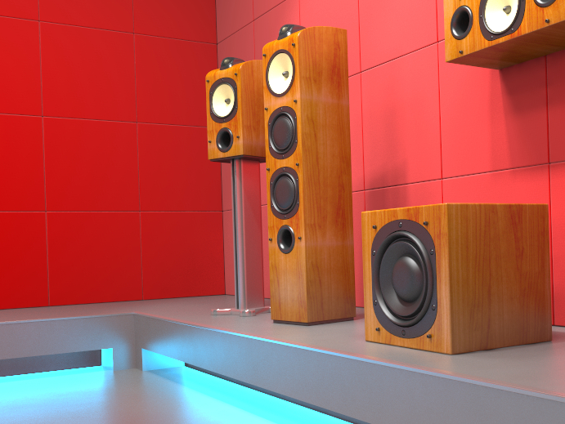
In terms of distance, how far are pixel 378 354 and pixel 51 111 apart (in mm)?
2797

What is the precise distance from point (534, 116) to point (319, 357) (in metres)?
1.04

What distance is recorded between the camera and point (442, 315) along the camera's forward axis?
170cm

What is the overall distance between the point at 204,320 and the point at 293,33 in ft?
3.63

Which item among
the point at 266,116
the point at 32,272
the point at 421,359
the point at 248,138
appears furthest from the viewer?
the point at 32,272

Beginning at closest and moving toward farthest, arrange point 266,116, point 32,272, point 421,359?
point 421,359, point 266,116, point 32,272

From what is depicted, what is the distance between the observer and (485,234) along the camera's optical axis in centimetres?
174

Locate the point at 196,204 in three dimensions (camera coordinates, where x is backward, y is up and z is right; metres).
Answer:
(-4.31, 0.04, -0.50)

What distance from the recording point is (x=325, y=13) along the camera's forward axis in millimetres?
3336

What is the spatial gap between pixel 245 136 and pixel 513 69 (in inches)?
43.0

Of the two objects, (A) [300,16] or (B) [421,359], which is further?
(A) [300,16]

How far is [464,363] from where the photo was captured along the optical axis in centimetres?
154

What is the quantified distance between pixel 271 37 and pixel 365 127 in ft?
3.33

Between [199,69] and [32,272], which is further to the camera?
[199,69]

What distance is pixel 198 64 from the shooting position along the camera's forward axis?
4.37m

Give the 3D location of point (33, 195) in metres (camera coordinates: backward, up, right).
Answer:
(-3.89, 0.08, -1.29)

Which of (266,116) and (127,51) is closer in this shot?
(266,116)

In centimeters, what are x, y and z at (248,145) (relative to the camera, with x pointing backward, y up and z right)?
(-294, 27, -14)

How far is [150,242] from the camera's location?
416 cm

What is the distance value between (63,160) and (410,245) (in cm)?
265

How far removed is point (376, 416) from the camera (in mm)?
1634

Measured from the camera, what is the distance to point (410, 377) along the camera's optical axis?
1.52 metres

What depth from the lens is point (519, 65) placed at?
2293 millimetres
